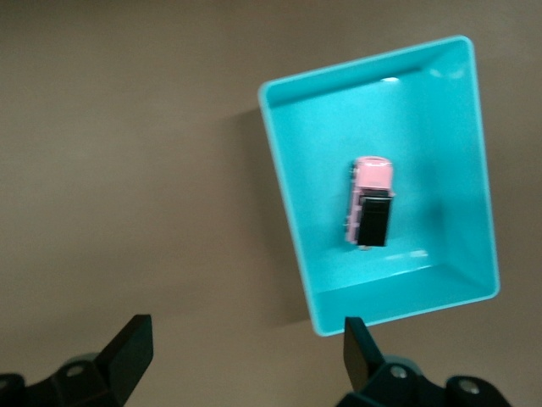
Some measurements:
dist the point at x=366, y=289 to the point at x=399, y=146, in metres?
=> I'd say 0.221 m.
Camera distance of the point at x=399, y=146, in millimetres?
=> 478 mm, roughly.
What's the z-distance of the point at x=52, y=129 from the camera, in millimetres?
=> The depth is 462 mm.
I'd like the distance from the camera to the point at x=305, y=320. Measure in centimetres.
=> 53.1 cm from the camera.
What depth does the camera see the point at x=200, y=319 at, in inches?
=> About 20.7 in from the camera.
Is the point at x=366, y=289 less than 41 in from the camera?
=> Yep
